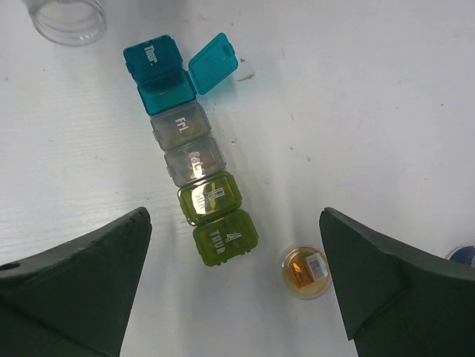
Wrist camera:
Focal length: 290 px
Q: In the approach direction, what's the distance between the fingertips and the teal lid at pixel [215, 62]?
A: 110mm.
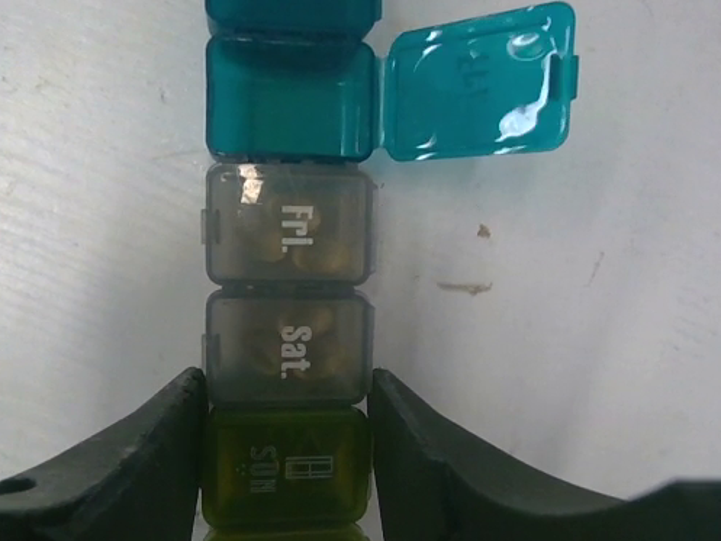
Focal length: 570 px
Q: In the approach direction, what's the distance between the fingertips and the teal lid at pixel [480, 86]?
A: 28mm.
